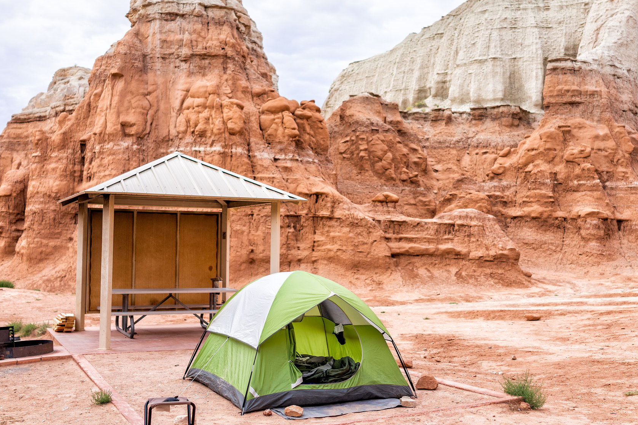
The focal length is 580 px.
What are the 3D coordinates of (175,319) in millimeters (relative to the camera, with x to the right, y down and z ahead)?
(-5149, 3865, 21109)

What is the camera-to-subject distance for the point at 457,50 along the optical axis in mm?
73474

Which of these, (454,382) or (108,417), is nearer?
(108,417)

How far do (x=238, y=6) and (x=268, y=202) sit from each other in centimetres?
3314

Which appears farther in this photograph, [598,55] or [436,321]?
[598,55]

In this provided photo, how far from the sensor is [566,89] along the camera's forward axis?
45941mm

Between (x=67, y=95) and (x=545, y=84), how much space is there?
3816 centimetres

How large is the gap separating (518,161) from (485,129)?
34.4ft

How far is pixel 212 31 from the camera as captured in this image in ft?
109

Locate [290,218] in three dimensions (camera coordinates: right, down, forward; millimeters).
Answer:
(-1485, 291, 30387)

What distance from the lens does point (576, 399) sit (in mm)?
8869

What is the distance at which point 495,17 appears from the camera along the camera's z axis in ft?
236

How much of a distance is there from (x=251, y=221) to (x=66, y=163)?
12.0 metres

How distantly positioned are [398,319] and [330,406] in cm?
1297

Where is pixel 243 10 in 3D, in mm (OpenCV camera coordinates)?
(-5779, -15431, 44389)

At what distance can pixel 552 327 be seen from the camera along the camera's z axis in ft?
57.2

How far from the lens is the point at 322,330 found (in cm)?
987

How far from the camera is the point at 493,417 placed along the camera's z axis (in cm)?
774

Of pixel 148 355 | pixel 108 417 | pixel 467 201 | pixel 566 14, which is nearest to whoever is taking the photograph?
pixel 108 417

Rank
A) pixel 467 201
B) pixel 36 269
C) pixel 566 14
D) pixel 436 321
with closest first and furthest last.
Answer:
pixel 436 321 → pixel 36 269 → pixel 467 201 → pixel 566 14

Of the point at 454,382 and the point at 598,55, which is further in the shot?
the point at 598,55

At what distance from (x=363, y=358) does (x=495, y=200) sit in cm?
3914

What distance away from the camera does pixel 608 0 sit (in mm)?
53563
